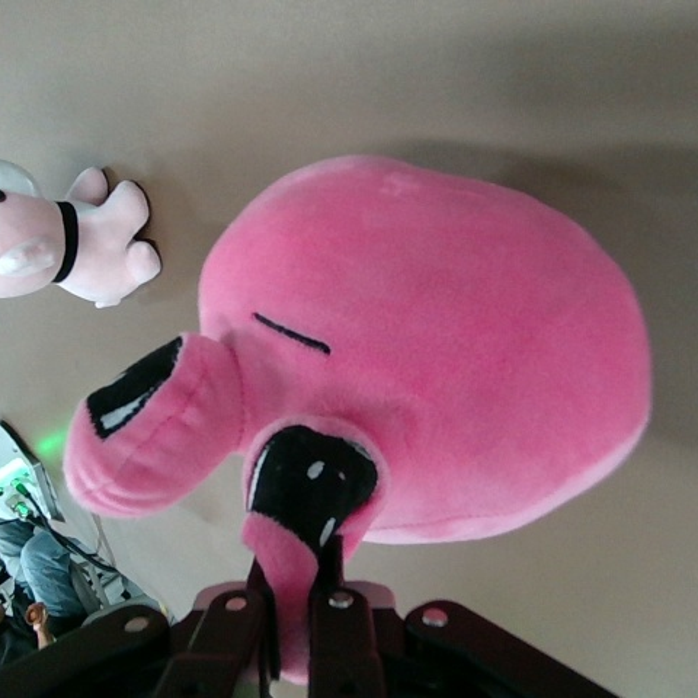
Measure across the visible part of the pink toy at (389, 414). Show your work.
Physical size: about 13.9 cm
Edge pixels: (207, 262), (521, 525)
Size in pixels = sqrt((521 - 207)^2 + (525 - 262)^2) = 410 px
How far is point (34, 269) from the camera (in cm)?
44.1
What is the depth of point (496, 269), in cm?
18.0
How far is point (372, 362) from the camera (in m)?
0.167
